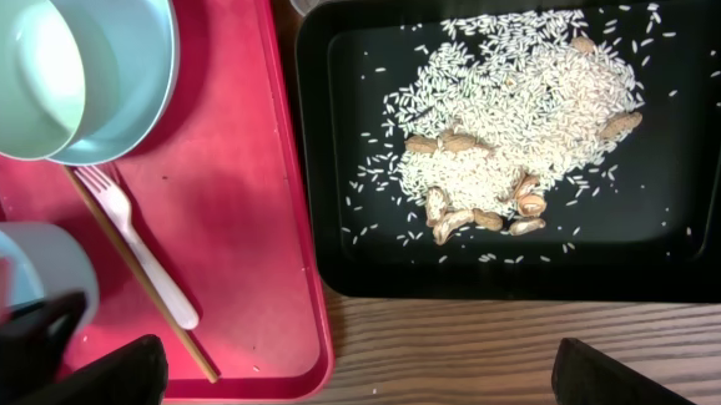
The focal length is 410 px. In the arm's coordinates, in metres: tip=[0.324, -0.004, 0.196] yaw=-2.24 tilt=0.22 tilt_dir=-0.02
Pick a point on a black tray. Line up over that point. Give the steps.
Black tray: at (689, 171)
Spot straight below the gripper: (399, 186)
Error right in the picture ≈ 0.183 m
Error up in the picture ≈ 0.016 m
Picture right, in the arm's axes = (cos(yaw), sin(yaw)) = (cos(-2.24), sin(-2.24)) = (-0.620, -0.784)
Picture up, in the arm's axes = (-sin(yaw), cos(yaw)) = (0.784, -0.620)
Move = error right × picture right + error up × picture up = 0.183 × (-0.620, -0.784) + 0.016 × (0.784, -0.620) = (-0.101, -0.153) m
Goal = tip + move = (0.324, -0.004) + (-0.101, -0.153) = (0.223, -0.157) m
Distance to move = √((-0.101)² + (-0.153)²) = 0.183 m
Lined up before moving (within 0.02 m)? 0.183 ≥ 0.02, so no
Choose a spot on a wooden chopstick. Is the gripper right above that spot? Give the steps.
Wooden chopstick: at (104, 221)
Spot straight below the gripper: (399, 186)
Error right in the picture ≈ -0.244 m
Error up in the picture ≈ -0.036 m
Picture right, in the arm's axes = (cos(yaw), sin(yaw)) = (cos(-2.24), sin(-2.24)) = (-0.620, -0.784)
Picture up, in the arm's axes = (-sin(yaw), cos(yaw)) = (0.784, -0.620)
Move = error right × picture right + error up × picture up = -0.244 × (-0.620, -0.784) + (-0.036) × (0.784, -0.620) = (0.123, 0.214) m
Goal = tip + move = (0.324, -0.004) + (0.123, 0.214) = (0.447, 0.210) m
Distance to move = √(0.123² + 0.214²) = 0.247 m
Lined up (within 0.02 m)? 0.247 ≥ 0.02, so no
